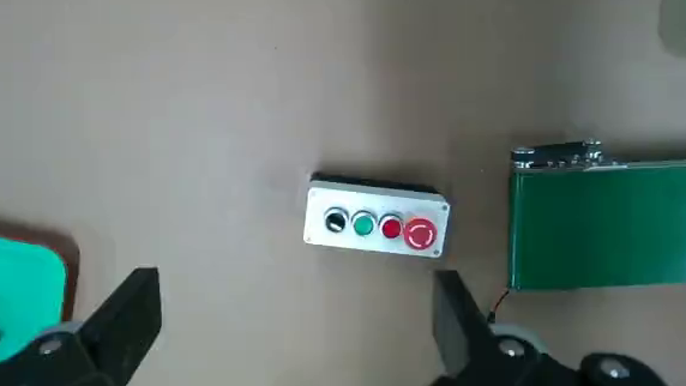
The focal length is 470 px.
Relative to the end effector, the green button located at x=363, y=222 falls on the right.
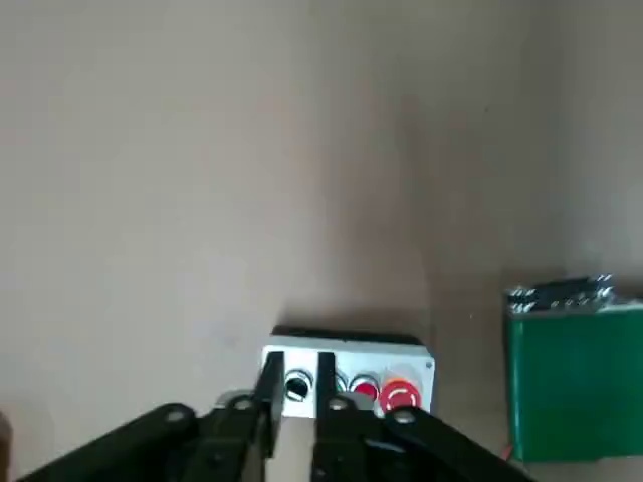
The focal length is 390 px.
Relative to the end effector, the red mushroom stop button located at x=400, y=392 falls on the right.
